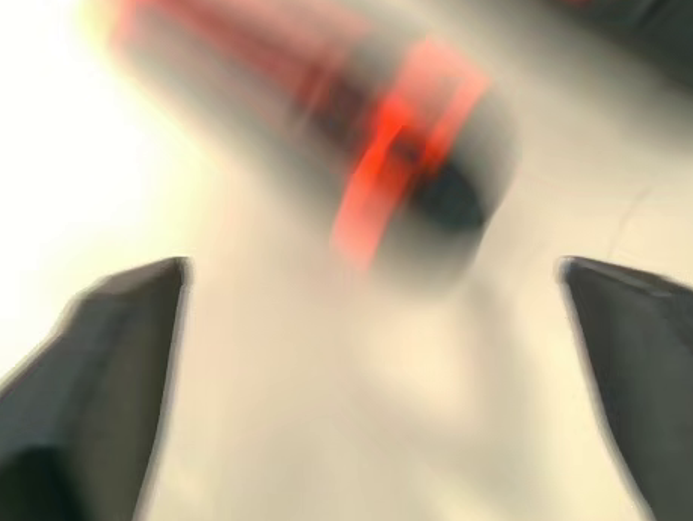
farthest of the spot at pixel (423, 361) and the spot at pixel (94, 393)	The spot at pixel (423, 361).
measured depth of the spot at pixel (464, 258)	14.9 cm.
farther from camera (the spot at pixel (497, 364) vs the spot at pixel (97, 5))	The spot at pixel (97, 5).
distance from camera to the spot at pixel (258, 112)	15.3 cm.
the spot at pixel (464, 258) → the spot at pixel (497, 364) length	2.7 cm.
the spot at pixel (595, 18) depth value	16.3 cm.
